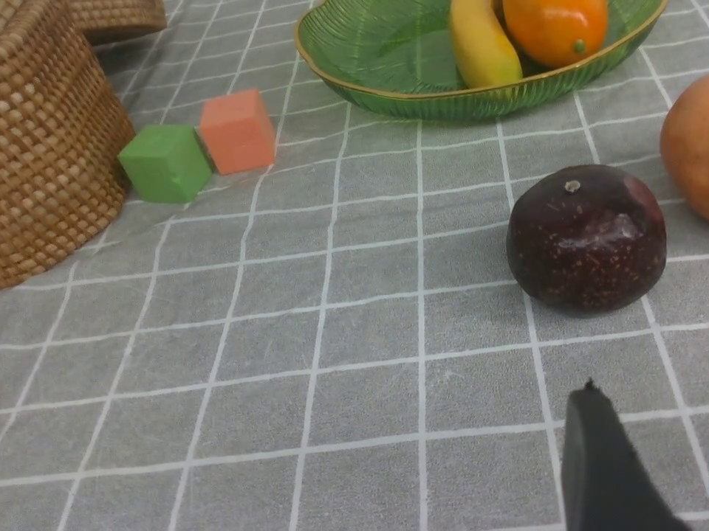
the dark fruit located at (x=587, y=240) → the point at (x=550, y=412) length = 6.7 cm
depth to the dark fruit located at (x=587, y=240) = 25.0 cm
extra depth of the point at (x=557, y=102) over the point at (x=128, y=344) = 6.0 cm
